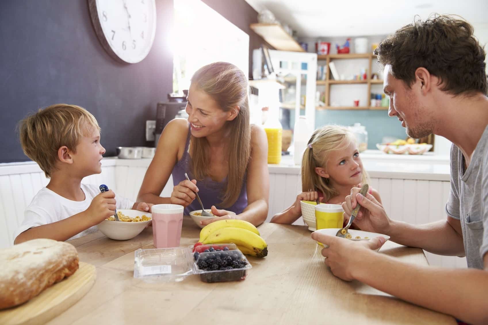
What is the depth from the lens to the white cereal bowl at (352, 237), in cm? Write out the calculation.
Edges: (317, 243), (389, 236)
Physical size across the view ~ 21.1 cm
Apparent size = sqrt((389 - 317)**2 + (243 - 236)**2) = 72 px
Focal length ~ 370 px
Distance from the camera = focal length * physical size / apparent size = 370 * 21.1 / 72 = 108.4 cm
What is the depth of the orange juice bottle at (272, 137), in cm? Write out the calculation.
Edges: (271, 116), (277, 164)
Physical size across the view ~ 32.8 cm
Apparent size = sqrt((277 - 271)**2 + (164 - 116)**2) = 48 px
Distance from the camera = focal length * physical size / apparent size = 370 * 32.8 / 48 = 252.8 cm
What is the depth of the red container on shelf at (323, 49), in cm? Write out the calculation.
Edges: (315, 46), (330, 46)
Physical size across the view ~ 28.1 cm
Apparent size = 330 - 315 = 15 px
Distance from the camera = focal length * physical size / apparent size = 370 * 28.1 / 15 = 693.1 cm
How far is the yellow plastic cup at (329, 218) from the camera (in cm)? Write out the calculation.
Edges: (315, 217), (343, 217)
Physical size across the view ~ 9.1 cm
Apparent size = 343 - 315 = 28 px
Distance from the camera = focal length * physical size / apparent size = 370 * 9.1 / 28 = 120.2 cm
